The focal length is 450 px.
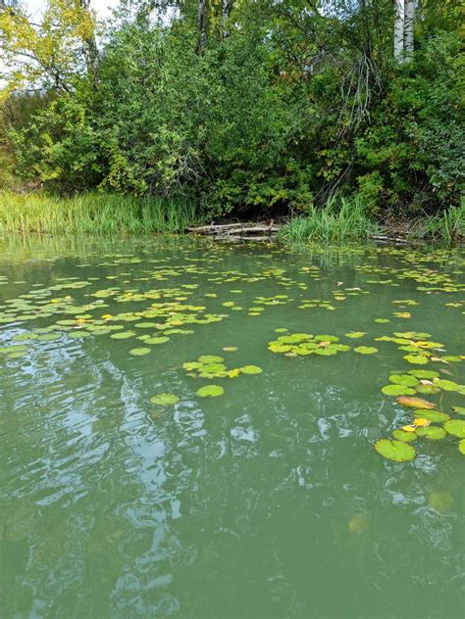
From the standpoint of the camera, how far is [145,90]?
9547 mm

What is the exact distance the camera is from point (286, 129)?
9.20m

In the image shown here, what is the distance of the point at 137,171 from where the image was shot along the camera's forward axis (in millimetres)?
9727

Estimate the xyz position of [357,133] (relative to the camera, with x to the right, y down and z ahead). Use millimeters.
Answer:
(2597, -3656, 9312)

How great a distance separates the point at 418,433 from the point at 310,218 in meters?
7.31

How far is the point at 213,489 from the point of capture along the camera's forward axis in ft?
4.44

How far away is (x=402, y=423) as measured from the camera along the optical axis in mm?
1697

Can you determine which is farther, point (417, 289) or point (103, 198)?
point (103, 198)

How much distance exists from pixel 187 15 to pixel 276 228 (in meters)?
7.36

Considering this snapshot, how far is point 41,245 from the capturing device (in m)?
8.16

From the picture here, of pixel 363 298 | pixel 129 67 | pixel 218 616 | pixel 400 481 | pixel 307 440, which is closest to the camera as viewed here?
pixel 218 616

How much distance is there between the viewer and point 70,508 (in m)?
1.27

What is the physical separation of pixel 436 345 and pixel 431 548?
5.28ft

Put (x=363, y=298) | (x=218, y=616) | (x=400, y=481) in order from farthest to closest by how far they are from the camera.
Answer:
(x=363, y=298) → (x=400, y=481) → (x=218, y=616)

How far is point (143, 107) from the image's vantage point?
964 centimetres

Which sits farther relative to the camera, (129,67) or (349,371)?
(129,67)

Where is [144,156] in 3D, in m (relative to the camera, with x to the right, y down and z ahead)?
(-1.86, -3.26, 9.52)

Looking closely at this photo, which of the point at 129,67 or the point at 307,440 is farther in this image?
the point at 129,67

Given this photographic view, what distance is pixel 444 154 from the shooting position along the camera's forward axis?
7551 millimetres

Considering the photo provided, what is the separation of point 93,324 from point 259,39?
9.07 m

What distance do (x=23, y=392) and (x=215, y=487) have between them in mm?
1107

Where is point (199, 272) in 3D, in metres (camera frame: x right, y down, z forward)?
(-0.37, -0.42, 5.08)

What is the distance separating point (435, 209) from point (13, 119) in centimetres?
1439
